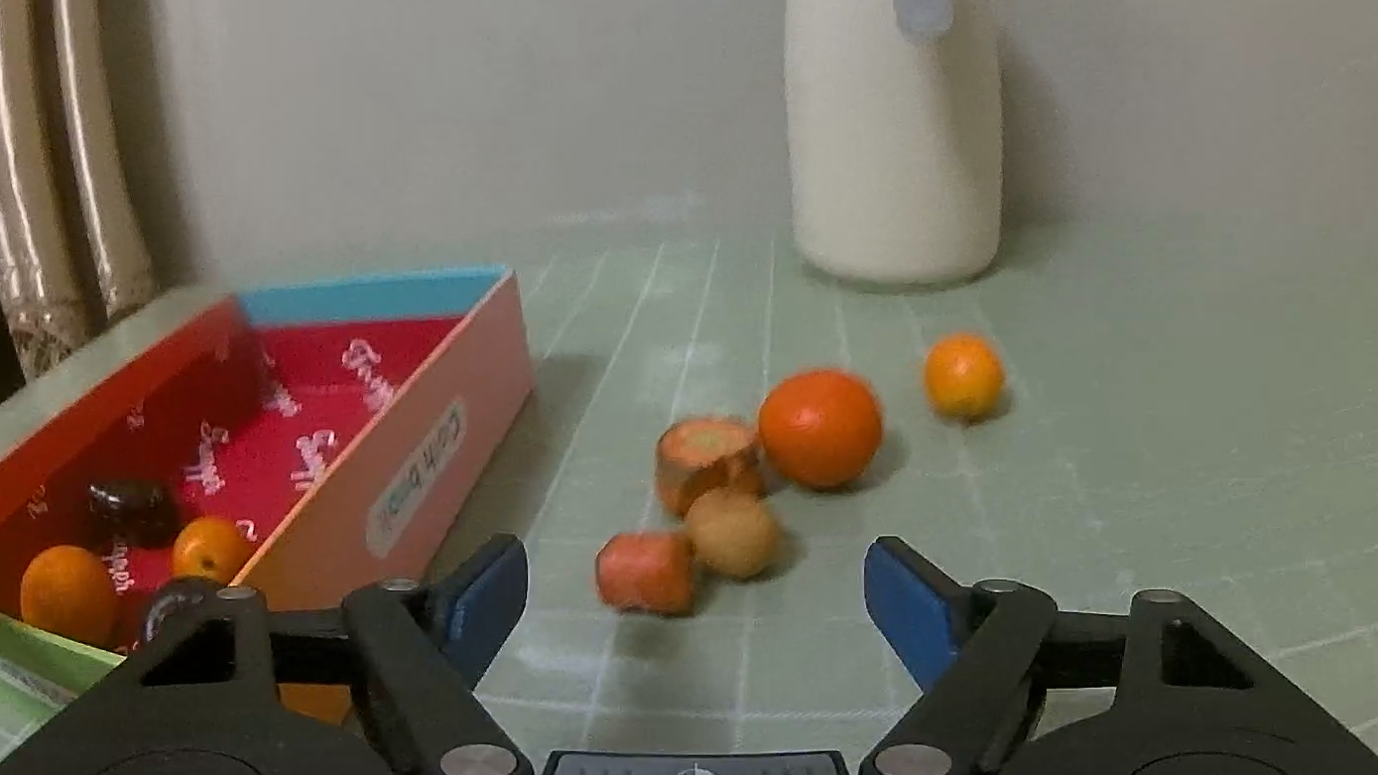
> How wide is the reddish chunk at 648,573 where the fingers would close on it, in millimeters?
27 millimeters
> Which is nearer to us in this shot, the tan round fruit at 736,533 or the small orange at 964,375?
the tan round fruit
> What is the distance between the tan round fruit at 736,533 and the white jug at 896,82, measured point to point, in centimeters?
26.4 centimeters
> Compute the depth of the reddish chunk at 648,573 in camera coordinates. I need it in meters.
0.191 meters
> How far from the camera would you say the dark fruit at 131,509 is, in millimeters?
222 millimeters
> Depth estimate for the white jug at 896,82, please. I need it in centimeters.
35.6 centimeters
